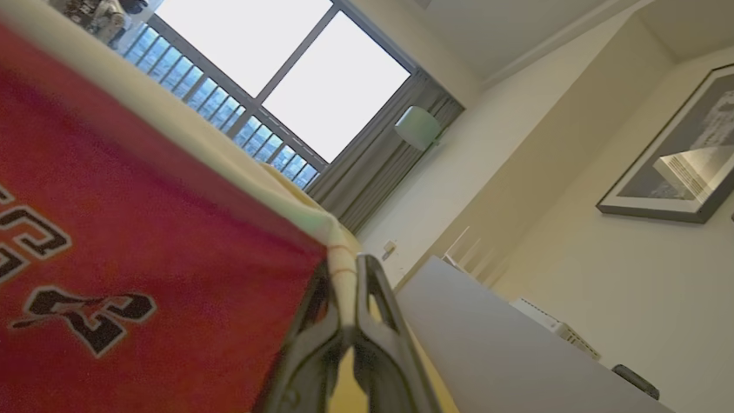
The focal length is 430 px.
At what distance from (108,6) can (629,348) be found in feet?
9.775

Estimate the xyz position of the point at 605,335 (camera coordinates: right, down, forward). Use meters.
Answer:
(0.611, 0.331, 1.107)

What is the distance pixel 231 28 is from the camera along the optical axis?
149.72 inches

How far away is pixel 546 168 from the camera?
183.4cm

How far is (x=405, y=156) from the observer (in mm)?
3760

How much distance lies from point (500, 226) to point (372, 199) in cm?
197.8

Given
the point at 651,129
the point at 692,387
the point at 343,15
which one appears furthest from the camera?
the point at 343,15

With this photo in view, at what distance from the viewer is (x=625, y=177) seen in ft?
4.947

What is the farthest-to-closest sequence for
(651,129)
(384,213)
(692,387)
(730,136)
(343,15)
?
(343,15) > (384,213) > (651,129) > (730,136) > (692,387)

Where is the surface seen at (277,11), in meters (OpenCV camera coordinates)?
(-0.792, -1.721, 3.843)

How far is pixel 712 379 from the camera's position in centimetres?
81.0

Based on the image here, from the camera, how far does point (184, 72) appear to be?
3.748 m

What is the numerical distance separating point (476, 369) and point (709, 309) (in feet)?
1.672

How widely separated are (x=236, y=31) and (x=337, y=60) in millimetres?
923

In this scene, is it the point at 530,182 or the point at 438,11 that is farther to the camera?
the point at 438,11

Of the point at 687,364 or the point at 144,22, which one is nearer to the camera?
the point at 687,364

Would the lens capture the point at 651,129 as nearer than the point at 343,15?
Yes

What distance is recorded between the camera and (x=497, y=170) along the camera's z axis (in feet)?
5.987

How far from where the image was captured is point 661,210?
123.1cm

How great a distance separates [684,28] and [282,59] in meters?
2.994

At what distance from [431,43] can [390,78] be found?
46.5cm

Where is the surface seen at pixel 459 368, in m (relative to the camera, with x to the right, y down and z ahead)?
(0.217, 0.381, 0.999)

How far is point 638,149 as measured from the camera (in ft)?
5.303
